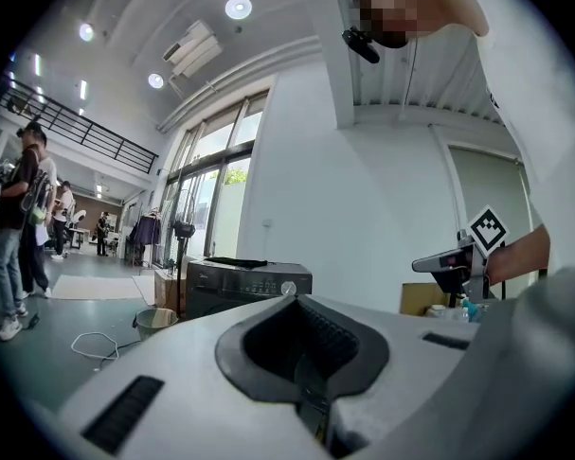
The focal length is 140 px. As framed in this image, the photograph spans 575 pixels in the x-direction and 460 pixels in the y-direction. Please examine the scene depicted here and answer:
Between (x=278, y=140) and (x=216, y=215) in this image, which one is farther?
(x=216, y=215)

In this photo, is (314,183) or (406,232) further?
(314,183)

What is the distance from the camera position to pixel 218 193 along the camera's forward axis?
8.031 feet

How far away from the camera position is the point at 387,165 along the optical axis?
1.169 meters

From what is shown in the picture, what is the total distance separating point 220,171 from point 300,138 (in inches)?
66.84

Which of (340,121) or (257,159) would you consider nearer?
(340,121)

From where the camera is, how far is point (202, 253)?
238.0cm

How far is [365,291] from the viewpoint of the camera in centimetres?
110.9

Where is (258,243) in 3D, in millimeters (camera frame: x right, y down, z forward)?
(-330, 155, 1589)

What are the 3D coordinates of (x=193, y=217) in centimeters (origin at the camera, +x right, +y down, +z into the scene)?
(-191.7, -24.9, 263.6)

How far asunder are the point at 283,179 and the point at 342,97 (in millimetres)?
1067

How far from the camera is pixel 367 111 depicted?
4.005 feet

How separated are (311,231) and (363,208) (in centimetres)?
54.1

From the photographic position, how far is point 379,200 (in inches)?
46.11

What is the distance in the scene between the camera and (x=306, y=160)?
1517 millimetres

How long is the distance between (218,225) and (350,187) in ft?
7.025

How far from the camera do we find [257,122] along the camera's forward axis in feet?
8.176

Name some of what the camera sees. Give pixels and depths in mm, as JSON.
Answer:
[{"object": "machine", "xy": [245, 283], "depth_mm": 587}]
